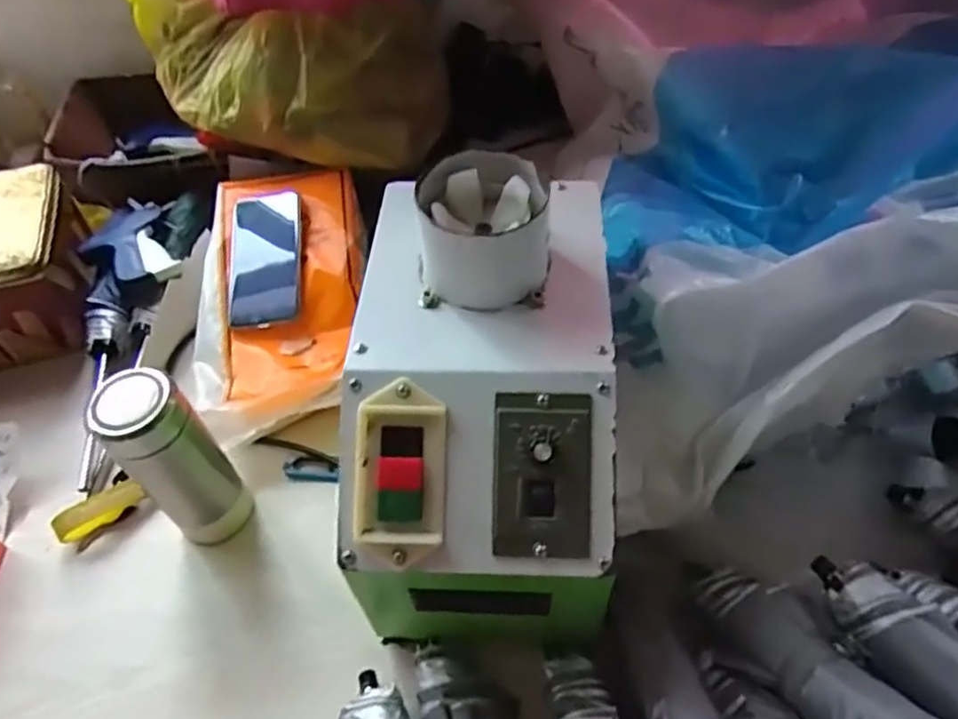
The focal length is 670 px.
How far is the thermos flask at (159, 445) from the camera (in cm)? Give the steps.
Edges: (110, 377), (232, 536)
Physical size across the view ≈ 16.2 cm
Apparent size = √((232 - 110)² + (536 - 377)²) = 200 px
Depth = focal length × physical size / apparent size = 670 × 16.2 / 200 = 54.3 cm
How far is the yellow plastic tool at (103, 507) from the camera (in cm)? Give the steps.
Edges: (54, 534), (142, 489)
Physical size across the view ≈ 9.0 cm
Apparent size = √((142 - 54)² + (534 - 489)²) = 99 px
Depth = focal length × physical size / apparent size = 670 × 9.0 / 99 = 60.9 cm
